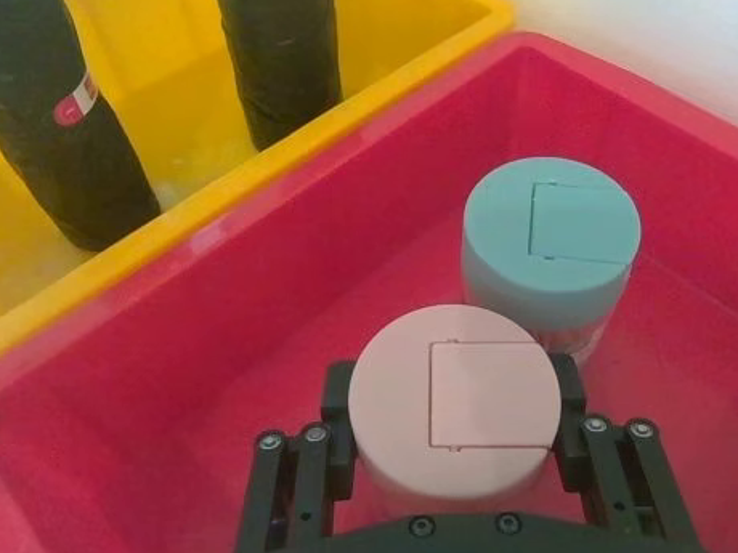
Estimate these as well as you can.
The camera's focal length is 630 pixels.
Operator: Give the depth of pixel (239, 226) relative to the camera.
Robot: roughly 0.199 meters
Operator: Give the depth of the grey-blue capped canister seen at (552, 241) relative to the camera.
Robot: roughly 0.156 meters
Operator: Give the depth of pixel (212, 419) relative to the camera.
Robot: roughly 0.235 meters
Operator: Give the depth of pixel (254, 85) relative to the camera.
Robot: roughly 0.272 meters
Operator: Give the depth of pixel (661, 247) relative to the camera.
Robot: roughly 0.245 meters
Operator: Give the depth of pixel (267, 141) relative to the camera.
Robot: roughly 0.297 meters
